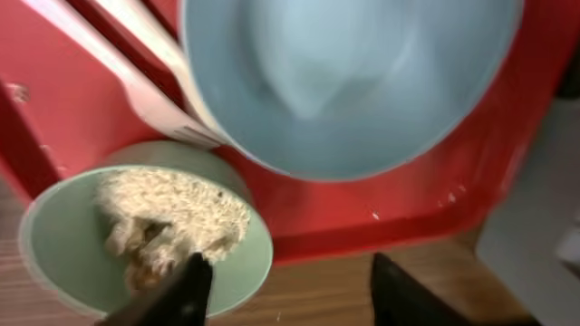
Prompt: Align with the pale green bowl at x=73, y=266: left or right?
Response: left

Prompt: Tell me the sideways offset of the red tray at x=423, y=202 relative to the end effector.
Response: right 9.9 cm

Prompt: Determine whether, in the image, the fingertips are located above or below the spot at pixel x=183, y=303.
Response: above

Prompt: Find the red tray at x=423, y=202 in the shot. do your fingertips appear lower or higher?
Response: lower

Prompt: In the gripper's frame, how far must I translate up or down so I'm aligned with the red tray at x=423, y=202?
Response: down 4.9 cm

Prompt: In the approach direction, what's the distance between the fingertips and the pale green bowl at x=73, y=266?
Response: approximately 4.0 cm

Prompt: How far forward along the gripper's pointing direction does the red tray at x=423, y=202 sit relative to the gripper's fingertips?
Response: approximately 11.2 cm

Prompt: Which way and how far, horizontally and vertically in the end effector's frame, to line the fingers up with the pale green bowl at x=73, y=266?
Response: left 11.0 cm / down 4.1 cm

